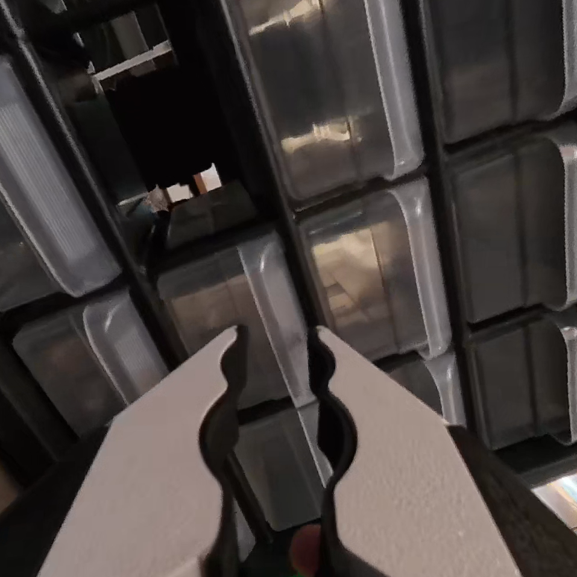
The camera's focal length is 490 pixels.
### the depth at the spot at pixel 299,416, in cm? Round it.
16

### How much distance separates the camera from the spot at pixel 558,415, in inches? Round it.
7

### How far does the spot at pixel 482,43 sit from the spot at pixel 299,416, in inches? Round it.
5

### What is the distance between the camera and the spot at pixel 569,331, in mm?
168

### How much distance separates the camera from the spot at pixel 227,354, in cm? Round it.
12

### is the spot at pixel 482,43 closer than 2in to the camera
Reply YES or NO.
NO.

